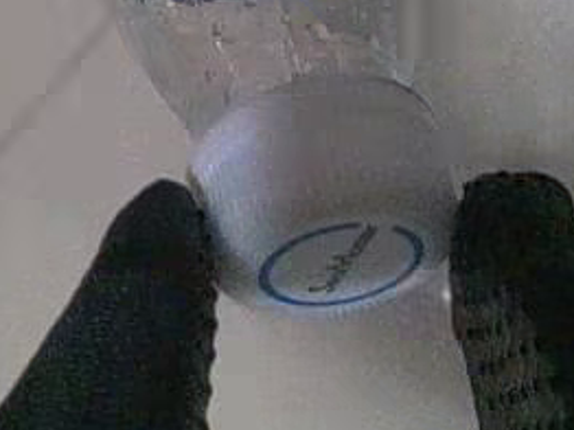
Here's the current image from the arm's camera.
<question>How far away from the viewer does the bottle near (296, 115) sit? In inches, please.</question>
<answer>Roughly 3.8 inches.</answer>
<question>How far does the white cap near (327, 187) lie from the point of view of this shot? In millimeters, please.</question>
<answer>Its depth is about 93 millimeters.</answer>
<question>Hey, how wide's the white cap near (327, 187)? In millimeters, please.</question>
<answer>Probably around 28 millimeters.</answer>
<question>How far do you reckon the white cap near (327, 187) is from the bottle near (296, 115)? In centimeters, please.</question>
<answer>Roughly 0.9 centimeters in a straight line.</answer>
